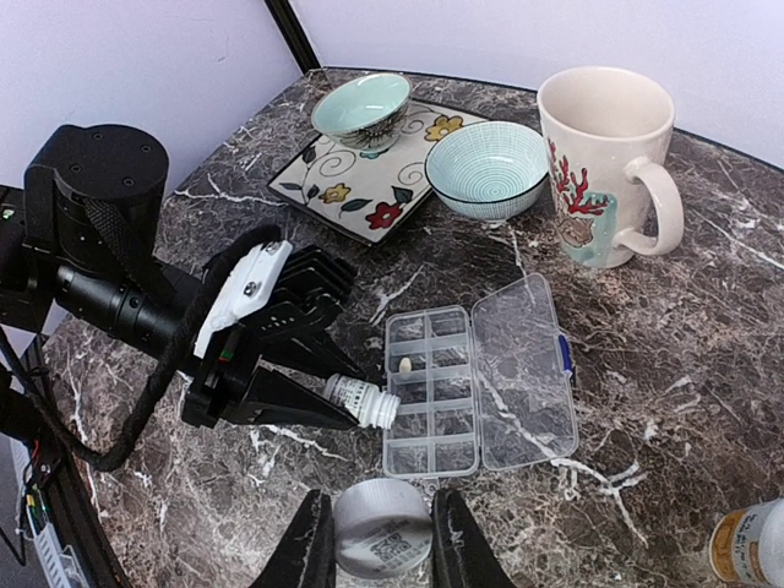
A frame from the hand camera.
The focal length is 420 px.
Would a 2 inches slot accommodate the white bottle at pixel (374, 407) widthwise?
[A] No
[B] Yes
B

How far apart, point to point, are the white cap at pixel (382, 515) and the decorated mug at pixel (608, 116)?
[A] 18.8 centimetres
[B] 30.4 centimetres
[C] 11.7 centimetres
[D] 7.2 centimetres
B

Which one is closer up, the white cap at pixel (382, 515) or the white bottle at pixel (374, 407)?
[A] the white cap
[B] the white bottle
A

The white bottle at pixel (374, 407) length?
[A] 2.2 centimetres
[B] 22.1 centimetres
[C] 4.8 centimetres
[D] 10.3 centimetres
C

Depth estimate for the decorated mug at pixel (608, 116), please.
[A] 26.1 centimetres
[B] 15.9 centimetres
A

